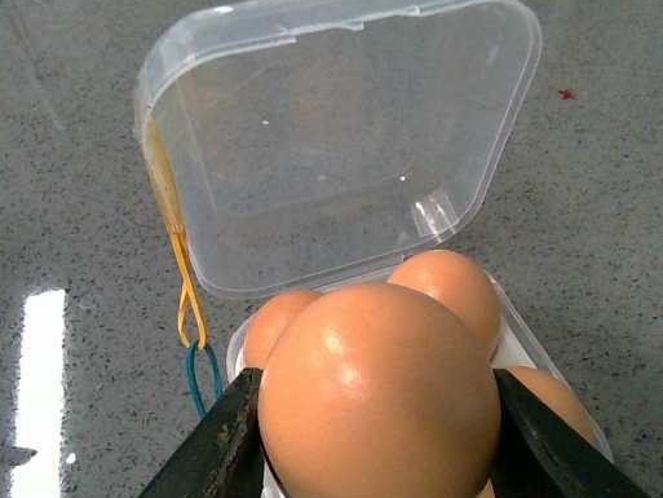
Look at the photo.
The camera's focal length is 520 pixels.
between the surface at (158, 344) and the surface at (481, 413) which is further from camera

surface at (158, 344)

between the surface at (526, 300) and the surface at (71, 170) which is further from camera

surface at (71, 170)

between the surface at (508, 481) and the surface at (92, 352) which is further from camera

surface at (92, 352)

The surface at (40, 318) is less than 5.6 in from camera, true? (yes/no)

No.

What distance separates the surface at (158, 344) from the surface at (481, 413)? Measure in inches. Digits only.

7.0

